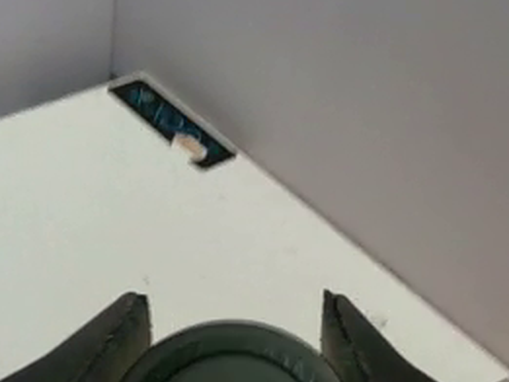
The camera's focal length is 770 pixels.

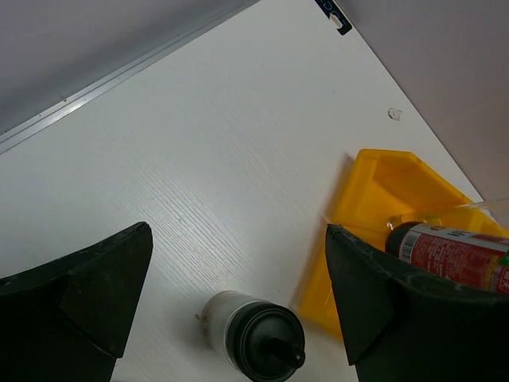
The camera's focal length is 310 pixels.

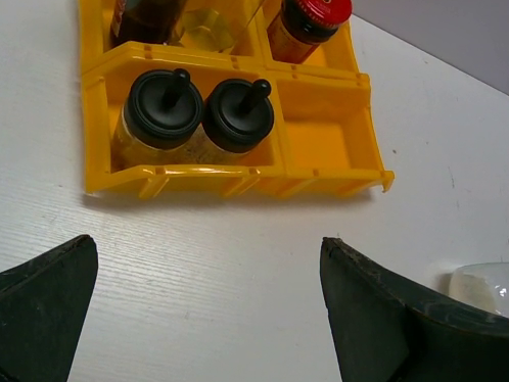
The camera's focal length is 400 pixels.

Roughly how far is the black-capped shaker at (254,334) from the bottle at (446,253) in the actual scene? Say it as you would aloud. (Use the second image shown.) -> one hundred eighty-nine millimetres
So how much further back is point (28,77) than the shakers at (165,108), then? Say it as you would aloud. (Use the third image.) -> seventy millimetres
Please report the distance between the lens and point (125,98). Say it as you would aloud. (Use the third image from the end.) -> five hundred sixty-one millimetres
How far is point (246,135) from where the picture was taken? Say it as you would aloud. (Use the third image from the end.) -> five hundred thirty millimetres
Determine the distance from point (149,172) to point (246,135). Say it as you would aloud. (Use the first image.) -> seventy-four millimetres
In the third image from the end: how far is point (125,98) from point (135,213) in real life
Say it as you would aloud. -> one hundred twenty-two millimetres
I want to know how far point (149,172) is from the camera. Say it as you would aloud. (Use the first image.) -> five hundred three millimetres
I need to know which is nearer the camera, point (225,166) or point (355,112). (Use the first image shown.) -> point (355,112)
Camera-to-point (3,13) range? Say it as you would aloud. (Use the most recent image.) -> three hundred ninety-two millimetres
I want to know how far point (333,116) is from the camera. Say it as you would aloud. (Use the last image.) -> five hundred thirty-three millimetres
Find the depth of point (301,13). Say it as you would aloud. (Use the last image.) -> four hundred millimetres
